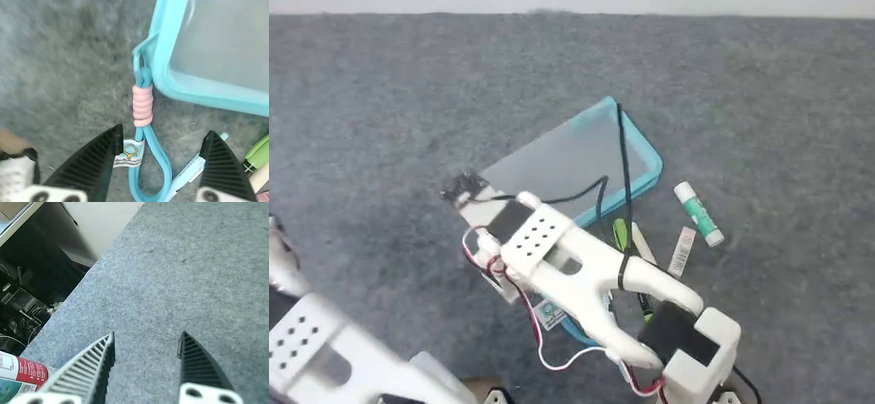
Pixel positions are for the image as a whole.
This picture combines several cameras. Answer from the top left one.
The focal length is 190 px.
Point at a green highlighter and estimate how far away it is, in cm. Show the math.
Location: (258, 154)
Edges: (252, 147), (265, 163)
Apparent span = √((265 − 252)² + (163 − 147)²) = 21 px
Physical span ≈ 1.8 cm
Depth = focal length × physical span / apparent span = 190 × 1.8 / 21 = 16.3 cm
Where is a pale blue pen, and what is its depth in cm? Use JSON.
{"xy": [189, 168], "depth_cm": 17.8}
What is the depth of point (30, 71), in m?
0.148
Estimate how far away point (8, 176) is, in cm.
16.1
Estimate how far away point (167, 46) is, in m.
0.113
